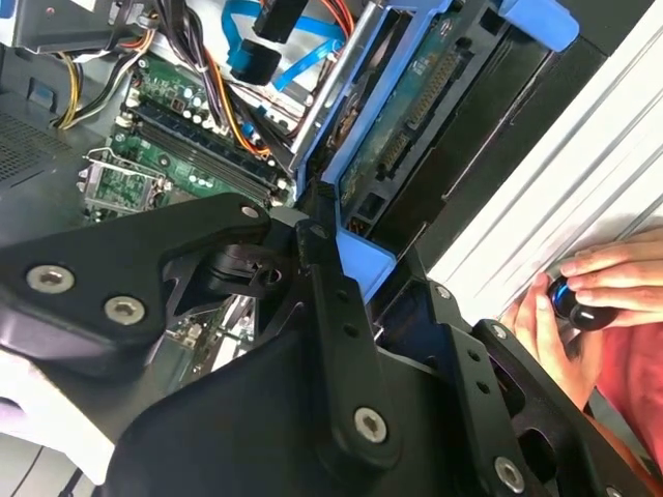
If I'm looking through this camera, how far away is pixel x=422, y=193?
The depth is 12.6 centimeters.

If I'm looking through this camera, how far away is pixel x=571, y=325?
The depth is 42.2 centimeters.

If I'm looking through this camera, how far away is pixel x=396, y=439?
The depth is 6.3 centimeters.

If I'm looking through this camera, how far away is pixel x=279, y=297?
The depth is 10.9 centimeters.

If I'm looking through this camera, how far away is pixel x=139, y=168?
The depth is 38.4 centimeters.

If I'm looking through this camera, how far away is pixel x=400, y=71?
The depth is 13.1 centimeters.

